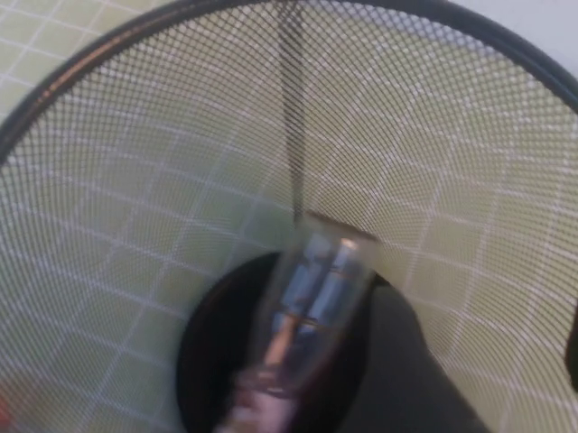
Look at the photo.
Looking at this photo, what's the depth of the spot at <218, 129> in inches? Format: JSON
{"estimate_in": 21.1}
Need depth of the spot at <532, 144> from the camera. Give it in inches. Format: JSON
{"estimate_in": 20.1}
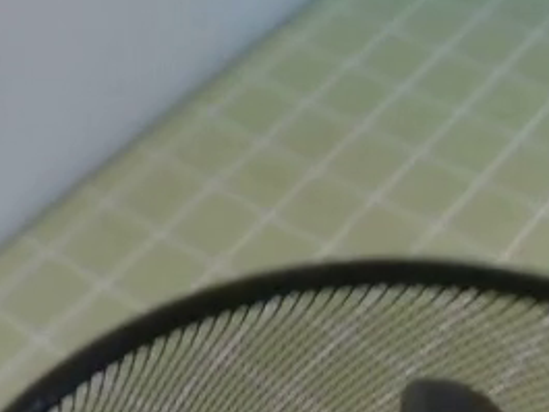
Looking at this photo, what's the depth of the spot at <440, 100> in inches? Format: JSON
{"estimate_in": 30.3}
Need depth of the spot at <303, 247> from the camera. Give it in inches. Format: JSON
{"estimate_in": 26.9}
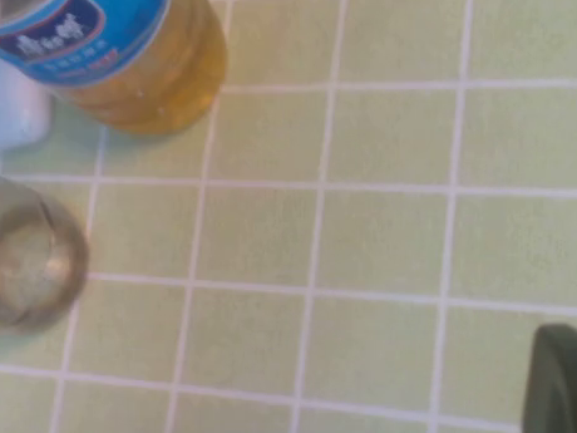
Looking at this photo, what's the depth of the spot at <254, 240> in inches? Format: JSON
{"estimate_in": 12.1}
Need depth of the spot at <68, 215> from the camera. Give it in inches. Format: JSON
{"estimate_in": 12.8}
